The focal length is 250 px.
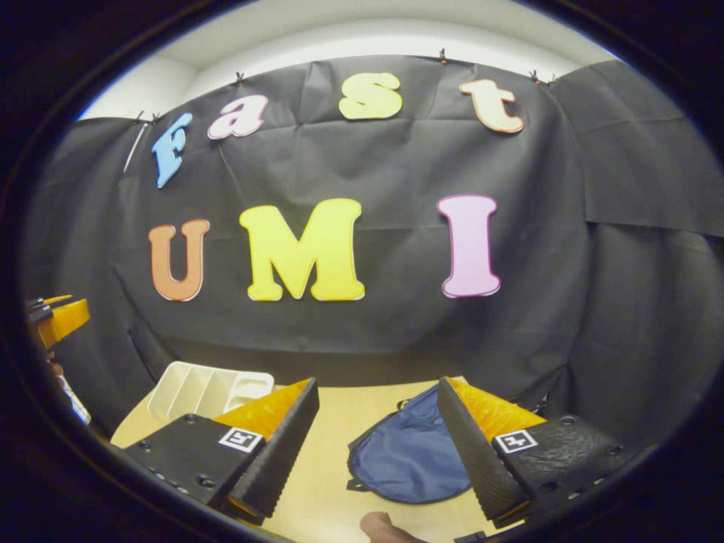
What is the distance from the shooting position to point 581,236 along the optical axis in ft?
1.92

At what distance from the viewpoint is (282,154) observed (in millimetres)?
651

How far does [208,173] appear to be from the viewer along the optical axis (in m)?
0.66

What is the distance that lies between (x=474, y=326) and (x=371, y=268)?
0.36 metres

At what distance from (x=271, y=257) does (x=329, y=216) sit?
0.691 feet

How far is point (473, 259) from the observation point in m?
0.64

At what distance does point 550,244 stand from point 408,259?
0.46 metres

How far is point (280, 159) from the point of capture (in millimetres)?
653

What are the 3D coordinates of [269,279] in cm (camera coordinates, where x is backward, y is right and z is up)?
(-69.7, -27.1, -2.1)

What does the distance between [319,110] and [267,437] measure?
33.79 inches

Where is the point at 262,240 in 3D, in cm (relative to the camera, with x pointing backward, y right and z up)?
(-68.4, -29.2, 10.7)

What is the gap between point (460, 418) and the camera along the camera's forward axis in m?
0.09

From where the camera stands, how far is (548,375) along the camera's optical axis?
62.3 centimetres

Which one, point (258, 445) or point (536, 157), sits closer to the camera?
point (258, 445)

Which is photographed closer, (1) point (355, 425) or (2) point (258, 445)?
(2) point (258, 445)

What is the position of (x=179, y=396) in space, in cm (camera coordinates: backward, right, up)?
(-43.0, -48.8, -34.8)

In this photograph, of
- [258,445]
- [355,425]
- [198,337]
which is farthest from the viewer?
[198,337]

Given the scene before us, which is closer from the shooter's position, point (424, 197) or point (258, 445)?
point (258, 445)

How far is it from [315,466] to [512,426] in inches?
22.59

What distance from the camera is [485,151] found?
596 millimetres

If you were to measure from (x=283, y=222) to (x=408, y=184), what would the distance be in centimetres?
36.5

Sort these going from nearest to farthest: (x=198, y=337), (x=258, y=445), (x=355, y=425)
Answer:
(x=258, y=445) < (x=355, y=425) < (x=198, y=337)

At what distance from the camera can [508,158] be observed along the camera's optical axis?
0.58 meters
